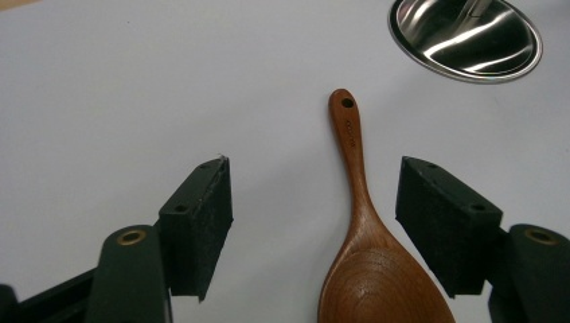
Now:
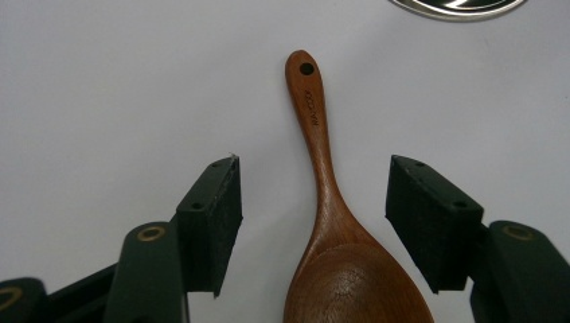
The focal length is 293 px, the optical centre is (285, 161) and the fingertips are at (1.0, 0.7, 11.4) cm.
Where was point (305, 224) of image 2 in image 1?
[340, 228]
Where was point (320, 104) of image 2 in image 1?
[358, 131]
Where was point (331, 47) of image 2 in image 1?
[365, 92]
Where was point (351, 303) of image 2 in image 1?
[379, 302]
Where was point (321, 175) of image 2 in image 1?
[357, 188]
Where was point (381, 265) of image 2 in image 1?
[406, 269]
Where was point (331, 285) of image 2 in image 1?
[361, 284]
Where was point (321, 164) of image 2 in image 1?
[358, 179]
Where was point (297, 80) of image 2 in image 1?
[339, 110]
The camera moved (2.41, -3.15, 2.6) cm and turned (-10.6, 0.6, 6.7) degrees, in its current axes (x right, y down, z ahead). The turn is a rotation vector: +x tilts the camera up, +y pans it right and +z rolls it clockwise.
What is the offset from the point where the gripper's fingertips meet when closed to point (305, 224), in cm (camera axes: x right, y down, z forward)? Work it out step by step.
In image 1: (340, 228)
Lens distortion: small
Corrected for the turn = (340, 228) rotated by (10.6, -0.6, -6.7) degrees = (340, 166)
Shift in y = 166 - 224 = -58 px
Pixels from centre = 166 - 161 = 5 px
Depth = (focal length * move down - pixels from centre * move ahead) / shift = (293 * (-3.15) - 5 * 2.6) / (-58) = (-922.95 - 13) / (-58) = -935.95 / (-58) = 16.1 cm
Right of the camera = (x - centre x) * depth / focal length = (305 - 285) * 16.1 / 293 = 1.1 cm
Down from the camera = (y - centre y) * depth / focal length = (224 - 161) * 16.1 / 293 = 3.5 cm
Offset = (right, down, depth) - fingertips = (1.1, 3.5, 16.1) - (1.0, 0.7, 11.4) = (0.1, 2.8, 4.7) cm
Between the fingers? no
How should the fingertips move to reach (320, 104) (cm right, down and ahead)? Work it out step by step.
In image 1: (358, 131)
Lens distortion: small
Corrected for the turn = (358, 131) rotated by (10.6, -0.6, -6.7) degrees = (350, 66)
Shift in y = 66 - 104 = -38 px
Pixels from centre = 66 - 161 = -95 px
Depth = (focal length * move down - pixels from centre * move ahead) / shift = (293 * (-3.15) - (-95) * 2.6) / (-38) = (-922.95 - (-247)) / (-38) = -675.95 / (-38) = 17.8 cm
Right of the camera = (x - centre x) * depth / focal length = (320 - 285) * 17.8 / 293 = 2.1 cm
Down from the camera = (y - centre y) * depth / focal length = (104 - 161) * 17.8 / 293 = -3.5 cm
Offset = (right, down, depth) - fingertips = (2.1, -3.5, 17.8) - (1.0, 0.7, 11.4) = (1.1, -4.2, 6.4) cm
Between the fingers? no
